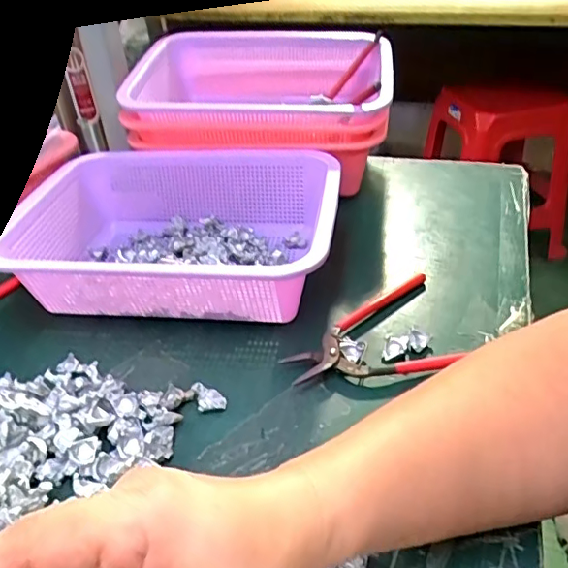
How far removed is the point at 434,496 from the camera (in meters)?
0.24

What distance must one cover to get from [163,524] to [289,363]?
8.41 inches

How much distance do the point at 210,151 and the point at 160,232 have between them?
93mm

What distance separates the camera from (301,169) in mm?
493

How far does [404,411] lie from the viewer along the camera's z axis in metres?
0.26

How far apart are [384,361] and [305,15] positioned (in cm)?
100.8

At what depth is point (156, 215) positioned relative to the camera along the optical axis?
544 millimetres

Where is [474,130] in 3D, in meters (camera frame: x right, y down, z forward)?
(0.476, -0.384, 1.361)

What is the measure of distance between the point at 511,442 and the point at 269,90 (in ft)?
1.68

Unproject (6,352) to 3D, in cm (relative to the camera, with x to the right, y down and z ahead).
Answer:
(-21.8, 5.4, 42.8)

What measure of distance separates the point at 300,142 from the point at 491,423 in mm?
333

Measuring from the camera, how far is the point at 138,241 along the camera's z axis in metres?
0.52

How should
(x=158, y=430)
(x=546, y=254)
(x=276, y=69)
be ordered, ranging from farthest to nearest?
(x=546, y=254) > (x=276, y=69) > (x=158, y=430)

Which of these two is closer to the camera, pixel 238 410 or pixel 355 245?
pixel 238 410

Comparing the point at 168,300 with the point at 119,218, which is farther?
the point at 119,218

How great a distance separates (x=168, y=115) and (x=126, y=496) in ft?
1.32

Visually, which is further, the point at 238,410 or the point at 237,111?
the point at 237,111

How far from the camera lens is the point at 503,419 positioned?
0.26 meters

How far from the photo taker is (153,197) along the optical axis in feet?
1.77

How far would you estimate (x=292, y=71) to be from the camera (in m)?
0.64

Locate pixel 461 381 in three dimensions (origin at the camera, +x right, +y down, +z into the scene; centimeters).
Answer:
(9.1, 5.0, 27.8)

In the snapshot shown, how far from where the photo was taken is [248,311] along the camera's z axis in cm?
41.5

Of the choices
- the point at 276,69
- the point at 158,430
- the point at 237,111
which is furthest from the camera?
the point at 276,69
